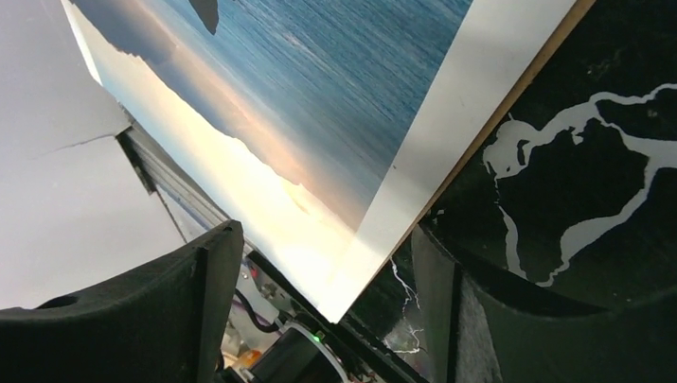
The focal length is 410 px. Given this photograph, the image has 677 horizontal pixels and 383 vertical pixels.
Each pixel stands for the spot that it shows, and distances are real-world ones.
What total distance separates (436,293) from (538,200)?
0.036 meters

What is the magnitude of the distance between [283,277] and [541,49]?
0.961ft

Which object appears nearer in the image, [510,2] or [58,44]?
[510,2]

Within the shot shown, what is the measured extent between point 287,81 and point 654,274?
5.00 inches

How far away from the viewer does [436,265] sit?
0.107 meters

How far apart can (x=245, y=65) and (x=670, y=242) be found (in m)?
0.152

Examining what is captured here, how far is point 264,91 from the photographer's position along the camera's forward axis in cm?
17.2

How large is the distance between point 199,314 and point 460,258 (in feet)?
0.218

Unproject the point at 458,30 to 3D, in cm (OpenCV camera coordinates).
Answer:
(2.7, -3.6, 9.1)

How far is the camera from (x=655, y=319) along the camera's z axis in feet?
0.122

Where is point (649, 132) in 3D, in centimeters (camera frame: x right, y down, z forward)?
(6.0, -1.1, 7.7)

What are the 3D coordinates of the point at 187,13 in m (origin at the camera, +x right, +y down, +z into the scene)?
(-0.066, -0.078, 0.177)

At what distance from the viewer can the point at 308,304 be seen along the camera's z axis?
1.065 feet

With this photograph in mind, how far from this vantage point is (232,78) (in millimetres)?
186

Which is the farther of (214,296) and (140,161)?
(140,161)

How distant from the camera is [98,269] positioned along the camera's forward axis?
0.524m

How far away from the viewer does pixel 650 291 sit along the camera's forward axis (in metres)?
0.098

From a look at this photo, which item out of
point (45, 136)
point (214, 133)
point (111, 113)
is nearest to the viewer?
point (214, 133)

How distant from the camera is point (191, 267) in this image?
9.9 centimetres

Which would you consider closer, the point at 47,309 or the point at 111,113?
the point at 47,309

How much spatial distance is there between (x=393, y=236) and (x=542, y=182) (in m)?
0.074

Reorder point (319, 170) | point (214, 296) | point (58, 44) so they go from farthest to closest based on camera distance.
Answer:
point (58, 44) → point (319, 170) → point (214, 296)

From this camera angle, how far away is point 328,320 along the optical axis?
310 mm
